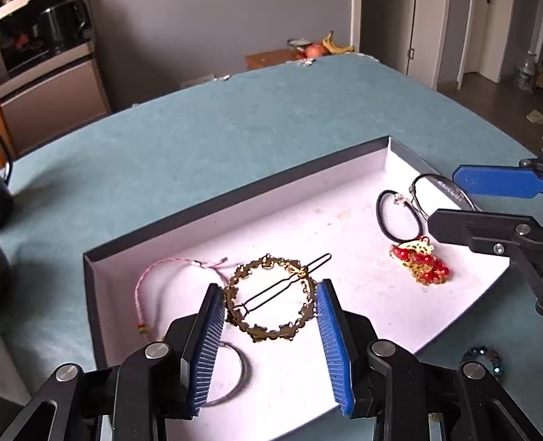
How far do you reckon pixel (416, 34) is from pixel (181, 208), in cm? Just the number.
251.2
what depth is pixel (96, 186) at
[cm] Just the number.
32.6
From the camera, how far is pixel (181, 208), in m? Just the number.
0.291
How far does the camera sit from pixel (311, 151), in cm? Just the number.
33.8
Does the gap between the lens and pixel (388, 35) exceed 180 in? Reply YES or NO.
NO.
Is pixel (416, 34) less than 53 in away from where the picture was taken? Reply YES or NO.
NO.
